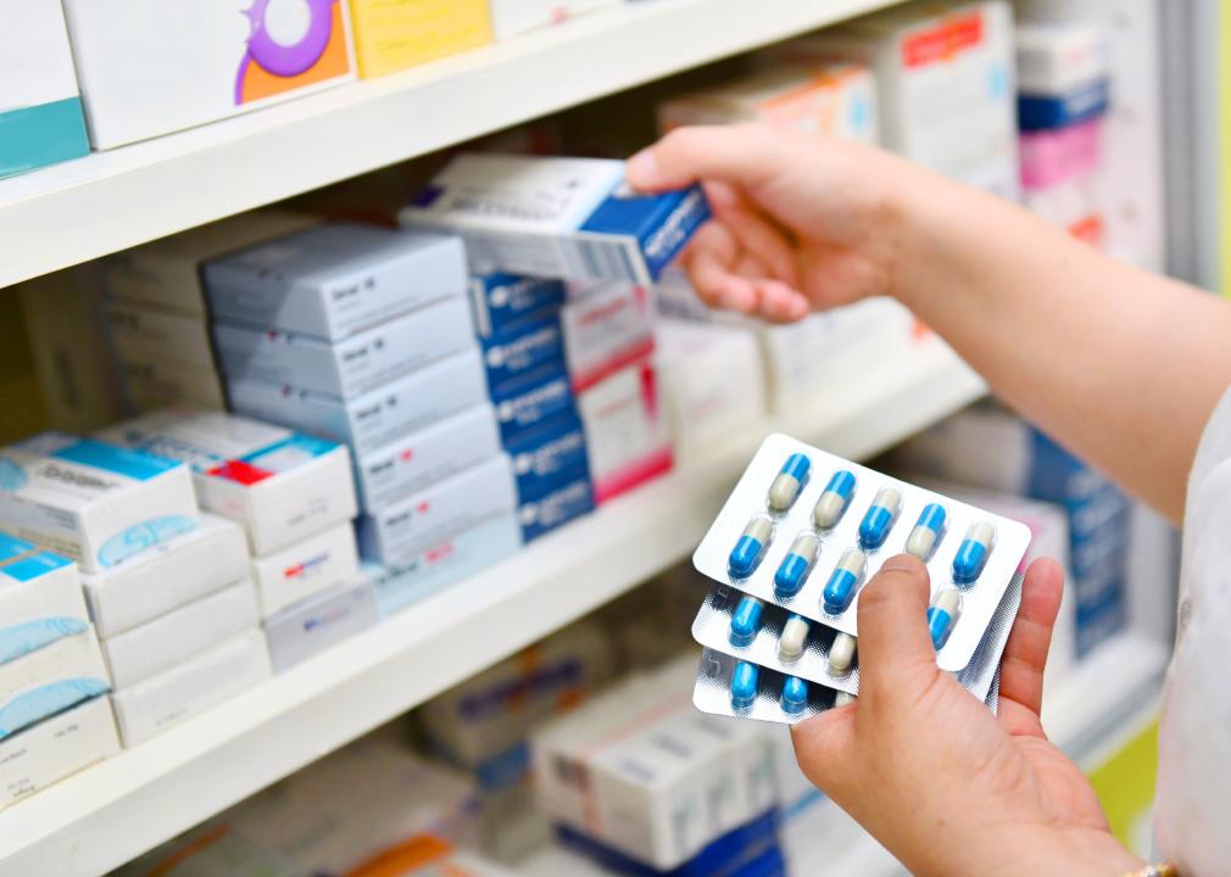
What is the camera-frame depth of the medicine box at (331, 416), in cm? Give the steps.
Edges: (232, 410), (485, 377)
Actual size parallel to the image plane ≈ 14.8 cm
Apparent size = √((485 − 232)² + (410 − 377)²) = 255 px
Focal length ≈ 1500 px
Depth = focal length × actual size / apparent size = 1500 × 14.8 / 255 = 87.1 cm
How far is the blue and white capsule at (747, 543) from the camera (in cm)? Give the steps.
Edges: (768, 517), (732, 578)
Actual size parallel to the image plane ≈ 3.1 cm
Apparent size = √((768 − 732)² + (578 − 517)²) = 71 px
Depth = focal length × actual size / apparent size = 1500 × 3.1 / 71 = 65.5 cm
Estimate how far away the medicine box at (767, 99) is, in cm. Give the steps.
Edges: (659, 104), (878, 115)
Actual size parallel to the image plane ≈ 16.1 cm
Apparent size = √((878 − 659)² + (115 − 104)²) = 219 px
Depth = focal length × actual size / apparent size = 1500 × 16.1 / 219 = 110.3 cm
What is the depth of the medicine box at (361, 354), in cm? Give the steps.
Edges: (220, 369), (477, 340)
Actual size parallel to the image plane ≈ 14.7 cm
Apparent size = √((477 − 220)² + (369 − 340)²) = 259 px
Depth = focal length × actual size / apparent size = 1500 × 14.7 / 259 = 85.1 cm
